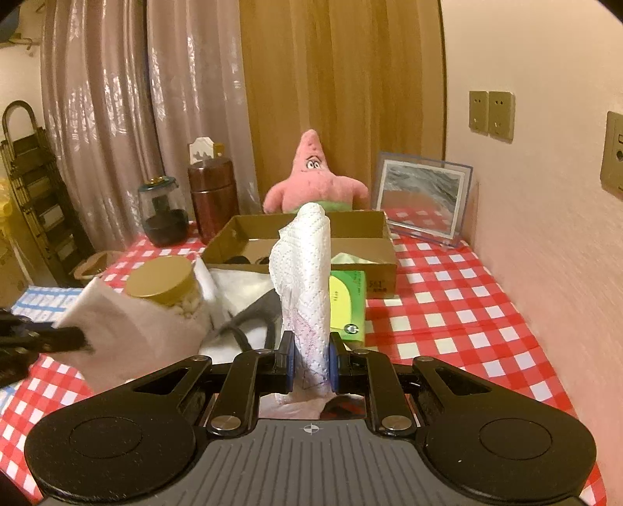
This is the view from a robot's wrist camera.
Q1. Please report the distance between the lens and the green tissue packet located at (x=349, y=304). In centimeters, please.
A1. 32.1

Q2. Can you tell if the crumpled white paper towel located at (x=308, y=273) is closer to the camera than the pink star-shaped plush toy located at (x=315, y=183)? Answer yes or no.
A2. yes

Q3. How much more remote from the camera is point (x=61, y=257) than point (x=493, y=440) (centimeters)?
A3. 157.9

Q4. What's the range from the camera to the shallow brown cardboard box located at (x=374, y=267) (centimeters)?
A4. 42.0

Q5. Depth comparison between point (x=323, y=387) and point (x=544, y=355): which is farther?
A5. point (x=544, y=355)

